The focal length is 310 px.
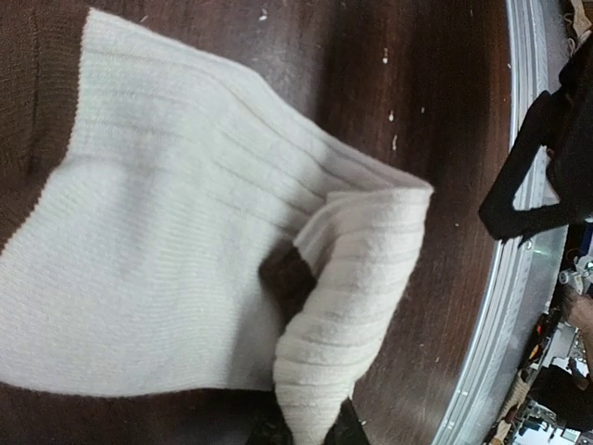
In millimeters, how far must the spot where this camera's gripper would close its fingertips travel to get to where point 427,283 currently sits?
77

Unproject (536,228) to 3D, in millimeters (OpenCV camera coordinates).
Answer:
(95, -1, 104)

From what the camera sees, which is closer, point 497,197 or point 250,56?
point 250,56

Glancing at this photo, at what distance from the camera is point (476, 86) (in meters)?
0.138

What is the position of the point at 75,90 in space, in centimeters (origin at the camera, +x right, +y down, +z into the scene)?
(-4.4, -2.7, 4.4)

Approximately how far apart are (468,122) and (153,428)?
0.180 meters

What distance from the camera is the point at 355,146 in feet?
0.301

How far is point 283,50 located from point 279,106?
0.016m

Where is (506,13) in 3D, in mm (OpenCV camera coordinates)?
(154, -167, 163)

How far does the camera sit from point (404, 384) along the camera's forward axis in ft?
0.486

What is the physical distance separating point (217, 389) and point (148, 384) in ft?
0.076

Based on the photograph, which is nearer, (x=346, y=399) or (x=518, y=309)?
(x=346, y=399)

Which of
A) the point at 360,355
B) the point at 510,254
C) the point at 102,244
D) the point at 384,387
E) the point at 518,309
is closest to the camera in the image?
the point at 102,244

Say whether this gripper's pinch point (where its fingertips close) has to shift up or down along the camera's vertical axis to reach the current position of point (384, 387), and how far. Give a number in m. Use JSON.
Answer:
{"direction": "down", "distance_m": 0.023}

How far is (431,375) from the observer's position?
0.555 ft

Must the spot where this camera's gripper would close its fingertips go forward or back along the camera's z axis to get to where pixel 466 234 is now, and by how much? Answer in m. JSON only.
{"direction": "forward", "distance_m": 0.062}

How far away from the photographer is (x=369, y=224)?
7.0 cm

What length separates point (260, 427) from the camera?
64 mm

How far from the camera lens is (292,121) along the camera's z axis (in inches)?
2.90

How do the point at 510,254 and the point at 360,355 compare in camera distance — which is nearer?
the point at 360,355

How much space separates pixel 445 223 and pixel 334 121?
8.1cm

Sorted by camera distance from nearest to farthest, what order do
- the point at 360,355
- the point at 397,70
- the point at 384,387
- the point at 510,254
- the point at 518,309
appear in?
the point at 360,355
the point at 397,70
the point at 384,387
the point at 510,254
the point at 518,309

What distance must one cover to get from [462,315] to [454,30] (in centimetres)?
16.5

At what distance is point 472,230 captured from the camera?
0.519 feet

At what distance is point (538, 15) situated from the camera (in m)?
0.216

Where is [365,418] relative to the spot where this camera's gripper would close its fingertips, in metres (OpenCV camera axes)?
(0.029, 0.038, 0.039)

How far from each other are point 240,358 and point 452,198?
11.7cm
